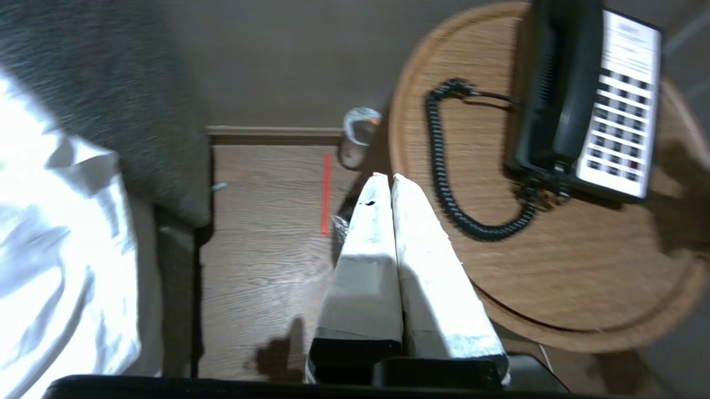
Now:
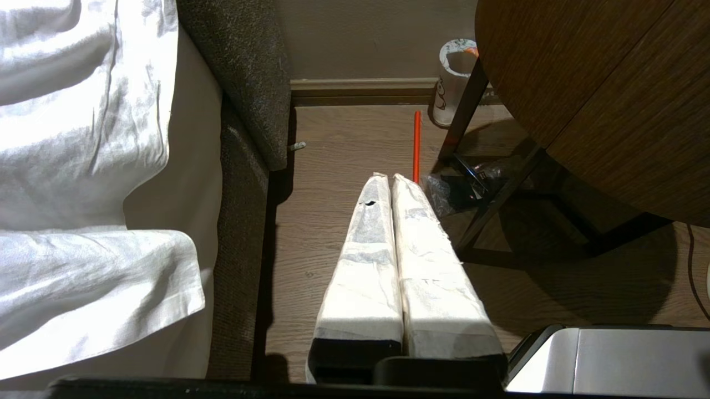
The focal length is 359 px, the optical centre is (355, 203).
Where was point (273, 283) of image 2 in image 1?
[202, 319]
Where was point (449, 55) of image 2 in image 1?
[353, 123]
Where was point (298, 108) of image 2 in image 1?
[217, 147]
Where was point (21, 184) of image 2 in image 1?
out of view
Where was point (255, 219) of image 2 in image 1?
[186, 283]
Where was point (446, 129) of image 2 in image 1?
[353, 171]
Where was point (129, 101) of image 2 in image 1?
[113, 319]
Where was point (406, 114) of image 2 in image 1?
[317, 155]
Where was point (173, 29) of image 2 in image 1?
[135, 248]
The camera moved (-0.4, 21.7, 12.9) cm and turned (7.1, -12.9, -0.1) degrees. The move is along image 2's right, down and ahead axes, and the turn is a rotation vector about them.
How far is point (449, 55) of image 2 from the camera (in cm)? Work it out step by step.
In image 1: (353, 123)
Lens distortion: small
Corrected for the turn = (353, 123) rotated by (-7.1, 12.9, 0.1) degrees = (435, 168)
Parallax in y = 168 − 55 = 113 px
Pixels from centre = 168 − 203 = -35 px
Depth = (focal length × move down − pixels from centre × move ahead) ÷ parallax = (359 × 21.7 − (-35) × 12.9) ÷ 113 = (7790.3 − (-451.5)) ÷ 113 = 8241.8 ÷ 113 = 72.9 cm
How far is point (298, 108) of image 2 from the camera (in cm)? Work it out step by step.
In image 1: (217, 147)
Lens distortion: small
Corrected for the turn = (217, 147) rotated by (-7.1, 12.9, 0.1) degrees = (305, 194)
Parallax in y = 194 − 108 = 86 px
Pixels from centre = 194 − 203 = -9 px
Depth = (focal length × move down − pixels from centre × move ahead) ÷ parallax = (359 × 21.7 − (-9) × 12.9) ÷ 86 = (7790.3 − (-116.1)) ÷ 86 = 7906.4 ÷ 86 = 91.9 cm
